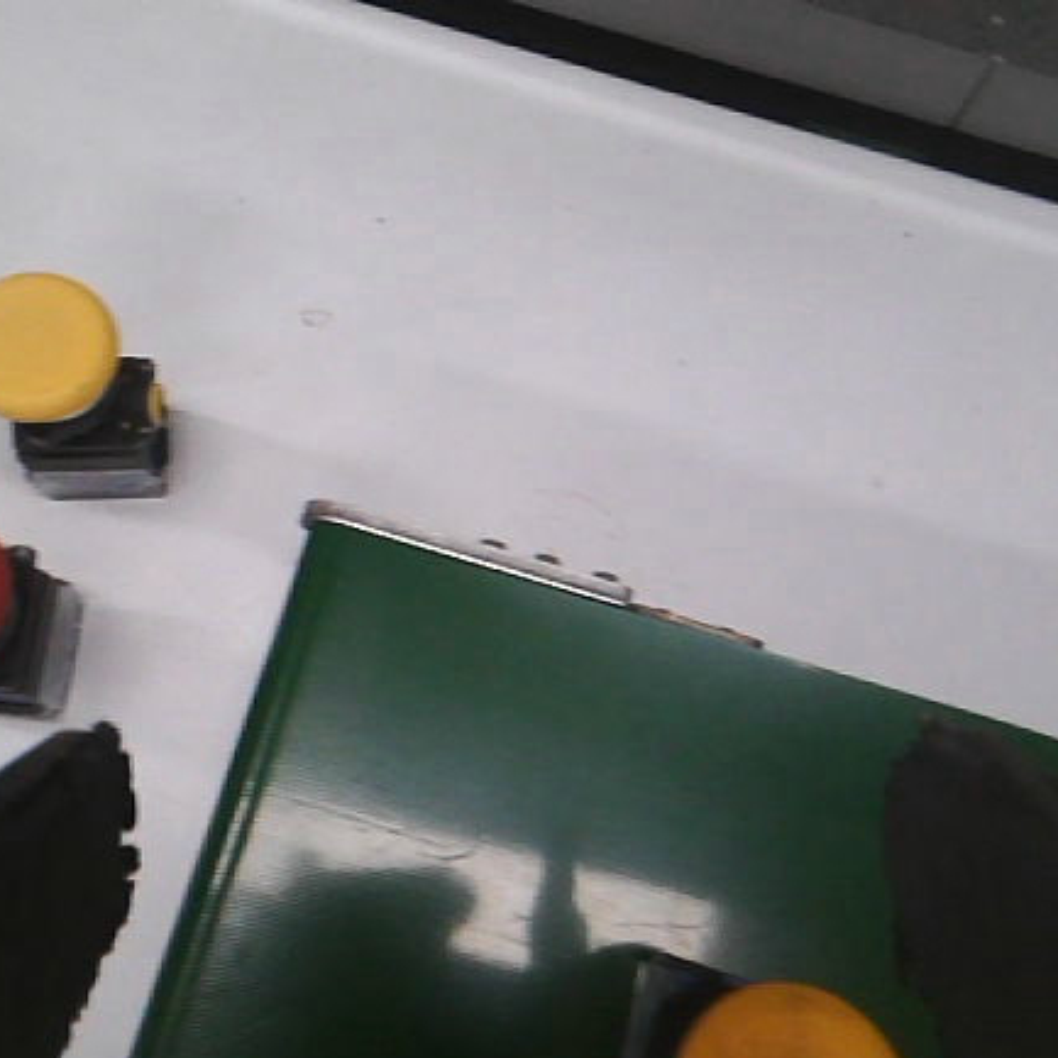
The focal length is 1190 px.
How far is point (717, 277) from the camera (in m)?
0.389
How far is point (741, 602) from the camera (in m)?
0.355
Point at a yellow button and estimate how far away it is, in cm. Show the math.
Location: (37, 348)
Opposite edges: (36, 274), (36, 421)
Size in the image = 421 − 274 = 147 px
Real size ≈ 3.6 cm
Depth = focal length × real size ÷ size in the image = 1190 × 3.6 ÷ 147 = 29.1 cm
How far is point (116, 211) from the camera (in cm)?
37.8
